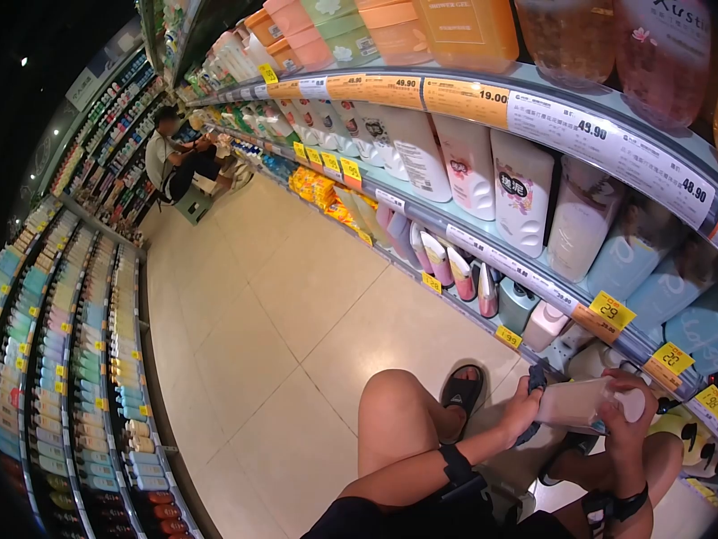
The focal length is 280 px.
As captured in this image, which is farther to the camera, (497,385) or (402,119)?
(497,385)

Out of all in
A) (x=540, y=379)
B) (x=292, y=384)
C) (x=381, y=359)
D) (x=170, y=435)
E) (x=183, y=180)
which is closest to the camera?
(x=540, y=379)

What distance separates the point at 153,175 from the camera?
5.517 ft

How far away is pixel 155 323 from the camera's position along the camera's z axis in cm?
183.3

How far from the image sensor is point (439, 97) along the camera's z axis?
0.217 meters

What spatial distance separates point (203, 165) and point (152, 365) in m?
1.604

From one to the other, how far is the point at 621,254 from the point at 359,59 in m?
0.392

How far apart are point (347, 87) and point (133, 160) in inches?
205.16

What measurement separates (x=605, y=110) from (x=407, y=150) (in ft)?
1.115

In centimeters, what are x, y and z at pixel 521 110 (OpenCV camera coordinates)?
(12.5, -12.4, 16.1)

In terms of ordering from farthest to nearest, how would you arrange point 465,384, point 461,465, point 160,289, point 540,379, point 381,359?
point 160,289, point 381,359, point 465,384, point 540,379, point 461,465

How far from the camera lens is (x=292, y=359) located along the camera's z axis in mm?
1083

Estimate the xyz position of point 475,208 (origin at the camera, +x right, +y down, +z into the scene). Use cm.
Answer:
(19.7, -10.3, 43.3)

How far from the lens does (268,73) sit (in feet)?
1.451

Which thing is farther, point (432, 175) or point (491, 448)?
point (432, 175)

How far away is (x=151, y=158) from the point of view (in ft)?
5.183

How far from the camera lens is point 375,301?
1.036 meters

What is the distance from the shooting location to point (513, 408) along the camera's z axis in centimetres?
33.7

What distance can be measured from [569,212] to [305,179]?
1.088m

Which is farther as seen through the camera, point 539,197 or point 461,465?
point 461,465

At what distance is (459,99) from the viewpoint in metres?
0.202

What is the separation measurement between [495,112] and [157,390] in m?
2.126

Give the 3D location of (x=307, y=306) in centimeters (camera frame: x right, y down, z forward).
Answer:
(-22.2, 15.9, 116.9)
